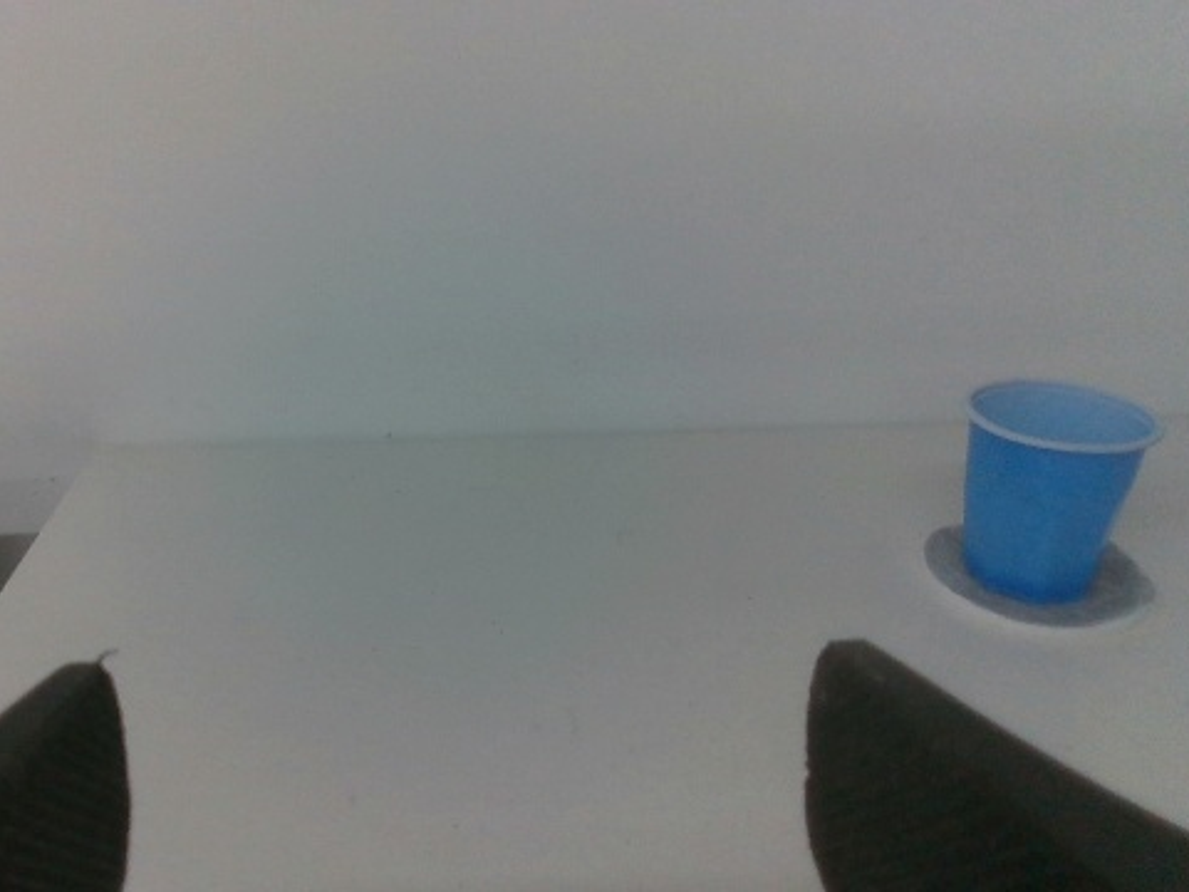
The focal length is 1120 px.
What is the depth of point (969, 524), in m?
0.488
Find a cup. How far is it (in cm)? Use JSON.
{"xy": [1053, 486], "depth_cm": 44.2}
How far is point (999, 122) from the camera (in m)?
0.576
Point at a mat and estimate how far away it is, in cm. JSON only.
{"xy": [1120, 590], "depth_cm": 47.2}
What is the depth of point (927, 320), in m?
0.625
